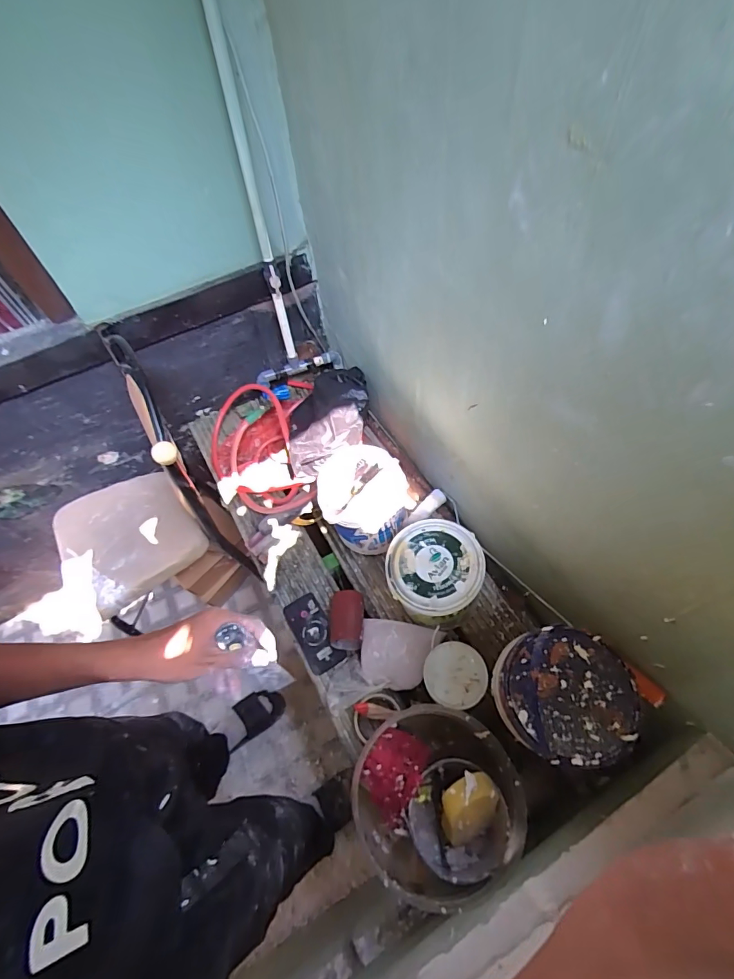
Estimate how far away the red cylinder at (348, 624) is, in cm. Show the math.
Edge pixels: (351, 589), (348, 652)
True size ≈ 13.5 cm
Size in pixels = √((351 - 348)² + (652 - 589)²) = 63 px
Focal length ≈ 440 px
Distance from the camera = focal length · true size / size in pixels = 440 · 13.5 / 63 = 94.3 cm
